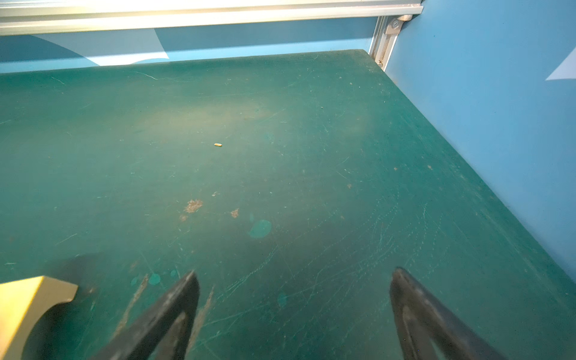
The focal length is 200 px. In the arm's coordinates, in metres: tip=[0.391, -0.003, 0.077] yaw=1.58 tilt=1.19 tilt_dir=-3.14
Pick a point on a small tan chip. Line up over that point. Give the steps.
Small tan chip: at (217, 145)
Spot straight below the gripper: (286, 307)
Gap right in the picture: about -0.081 m
Gap up in the picture: about 0.150 m
Picture right, in the arm's axes = (cos(yaw), sin(yaw)) = (cos(1.58), sin(1.58)) = (-0.009, 1.000)
Picture up, in the arm's axes = (-sin(yaw), cos(yaw)) = (-1.000, -0.009)
Move = gap right * picture right + gap up * picture up = -0.081 * (-0.009, 1.000) + 0.150 * (-1.000, -0.009) = (-0.149, -0.082) m
Goal = tip + move = (0.391, -0.003) + (-0.149, -0.082) = (0.242, -0.085) m
Distance to move = sqrt((-0.149)^2 + (-0.082)^2) = 0.170 m
Lined up to begin with (within 0.02 m)? 0.170 >= 0.02, so no
